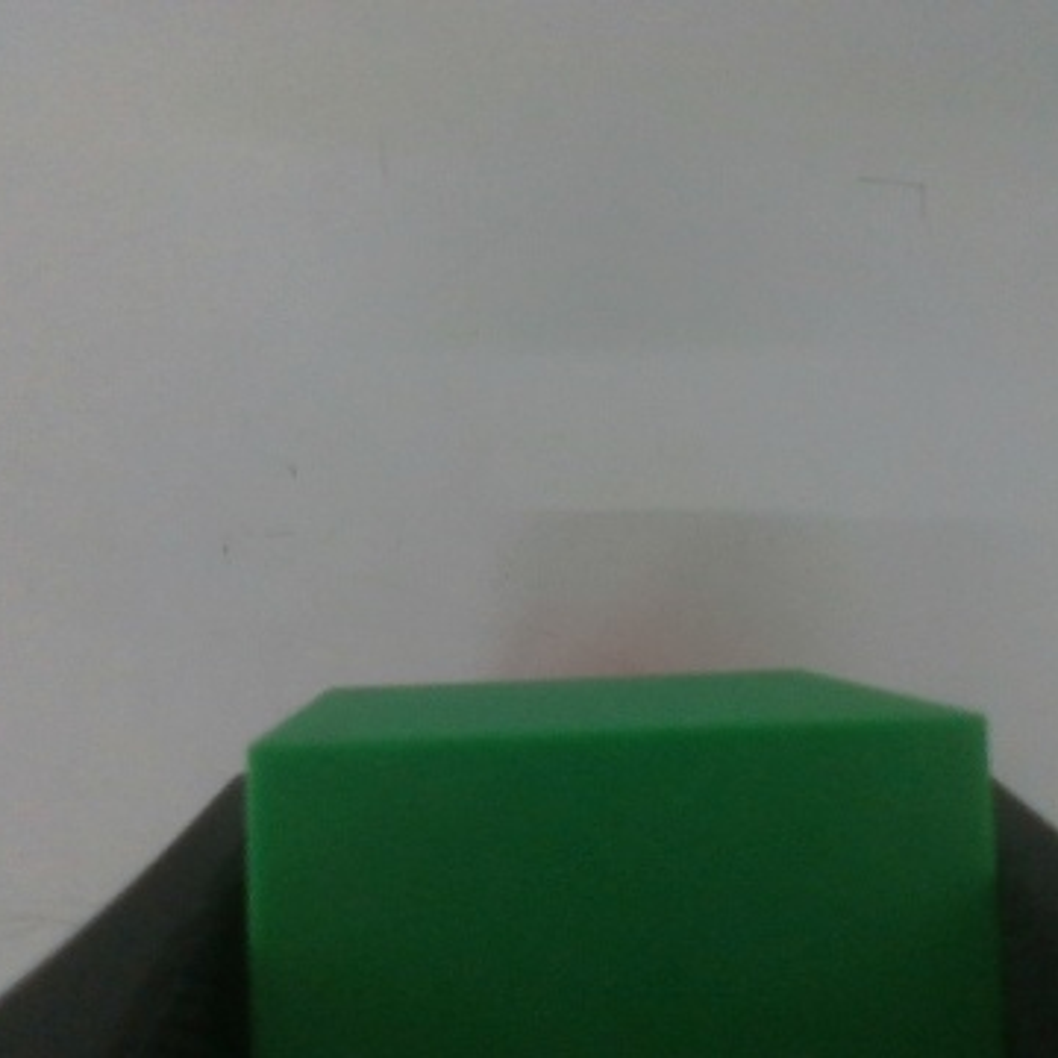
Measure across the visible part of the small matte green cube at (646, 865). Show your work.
True size ≈ 5.4 cm
Edge pixels: (251, 865), (991, 865)
Size in the image = 991 − 251 = 740 px
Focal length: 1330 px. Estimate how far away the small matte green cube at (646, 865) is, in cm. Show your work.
Distance from the camera = focal length × true size / size in the image = 1330 × 5.4 / 740 = 9.7 cm
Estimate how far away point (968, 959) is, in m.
0.100
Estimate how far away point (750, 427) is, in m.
0.270
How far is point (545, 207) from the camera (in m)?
0.270
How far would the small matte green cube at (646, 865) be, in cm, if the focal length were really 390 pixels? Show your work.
Distance from the camera = focal length × true size / size in the image = 390 × 5.4 / 740 = 2.8 cm
